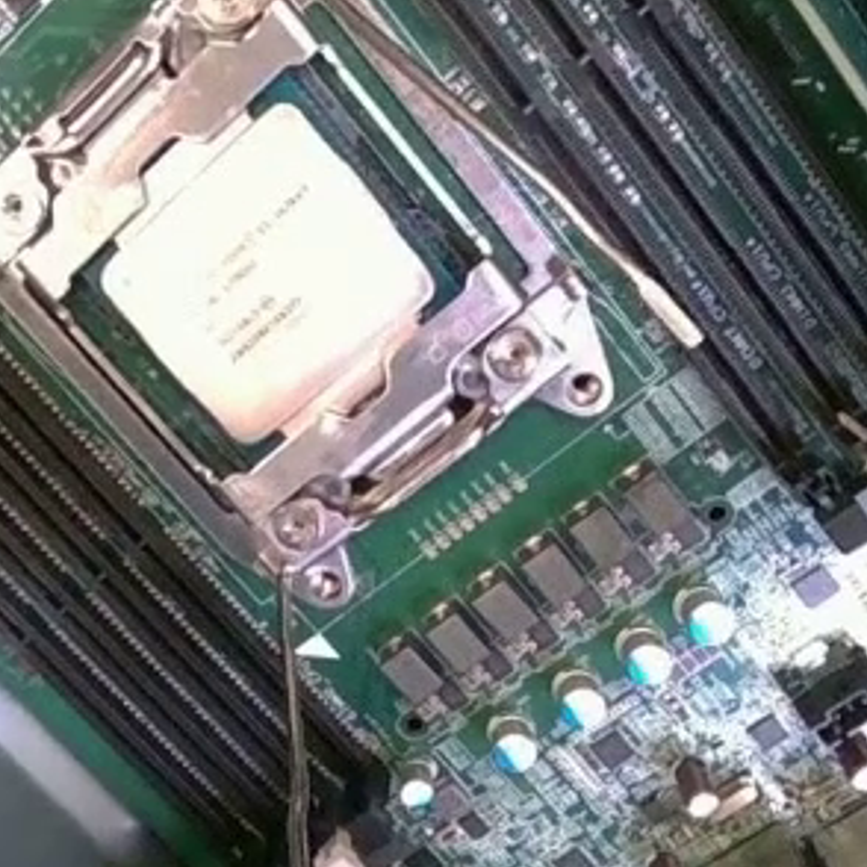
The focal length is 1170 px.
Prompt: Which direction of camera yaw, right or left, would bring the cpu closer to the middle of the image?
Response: Left

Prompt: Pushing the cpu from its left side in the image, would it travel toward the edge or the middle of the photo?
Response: The middle

